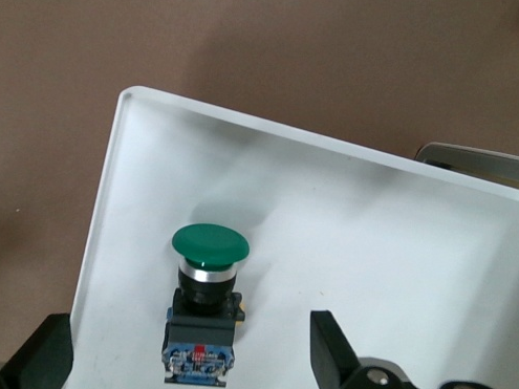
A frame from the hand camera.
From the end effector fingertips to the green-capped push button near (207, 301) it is 5.2 centimetres.
